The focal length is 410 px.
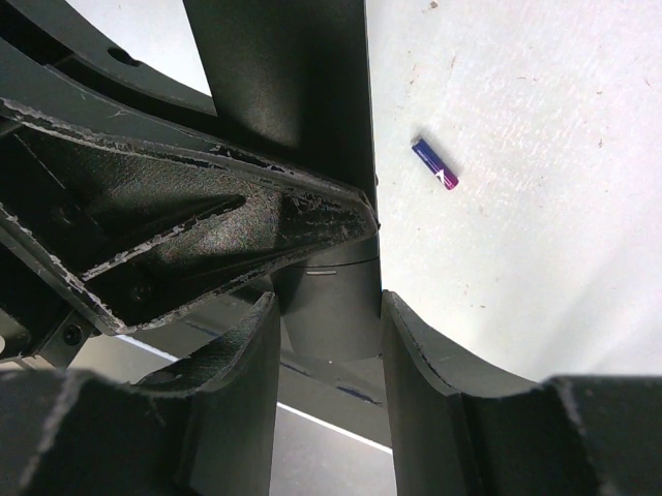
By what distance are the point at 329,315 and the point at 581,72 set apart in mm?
233

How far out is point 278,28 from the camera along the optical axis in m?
0.09

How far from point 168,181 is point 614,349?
1.239 feet

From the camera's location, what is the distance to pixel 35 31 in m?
0.10

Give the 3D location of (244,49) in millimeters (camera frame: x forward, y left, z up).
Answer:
(89, 20, 45)

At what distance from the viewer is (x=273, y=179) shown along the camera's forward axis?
10.2cm

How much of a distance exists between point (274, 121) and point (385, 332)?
0.224ft

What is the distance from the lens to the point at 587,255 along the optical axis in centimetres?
30.6

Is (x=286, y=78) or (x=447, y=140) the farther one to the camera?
(x=447, y=140)

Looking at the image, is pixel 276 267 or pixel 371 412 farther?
pixel 371 412

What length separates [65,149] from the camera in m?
0.10

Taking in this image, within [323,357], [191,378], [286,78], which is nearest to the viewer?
[191,378]

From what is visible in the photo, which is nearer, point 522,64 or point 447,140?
point 522,64

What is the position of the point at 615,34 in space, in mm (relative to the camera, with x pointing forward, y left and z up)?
(239, -168, 129)

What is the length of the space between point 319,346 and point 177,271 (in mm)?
62

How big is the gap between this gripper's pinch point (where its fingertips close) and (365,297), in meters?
0.01

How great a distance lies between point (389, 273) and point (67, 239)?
0.28m

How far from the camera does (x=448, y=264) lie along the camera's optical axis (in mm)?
337

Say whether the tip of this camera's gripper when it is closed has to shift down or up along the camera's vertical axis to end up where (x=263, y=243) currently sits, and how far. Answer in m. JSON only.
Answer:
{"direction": "up", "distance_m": 0.019}

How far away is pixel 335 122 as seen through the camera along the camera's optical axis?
0.329ft

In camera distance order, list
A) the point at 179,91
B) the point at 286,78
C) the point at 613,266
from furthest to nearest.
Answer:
the point at 613,266, the point at 179,91, the point at 286,78

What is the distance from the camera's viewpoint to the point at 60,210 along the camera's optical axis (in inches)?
4.20

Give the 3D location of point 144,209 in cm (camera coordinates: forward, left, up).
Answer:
(11.1, 5.3, 1.1)

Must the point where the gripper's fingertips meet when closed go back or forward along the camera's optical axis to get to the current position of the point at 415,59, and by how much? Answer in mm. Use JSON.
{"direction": "forward", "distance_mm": 121}

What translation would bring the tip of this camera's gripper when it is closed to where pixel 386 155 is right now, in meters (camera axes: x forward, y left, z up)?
(0.156, -0.040, 0.089)

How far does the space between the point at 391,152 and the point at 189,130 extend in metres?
0.22

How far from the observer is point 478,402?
1.76 inches
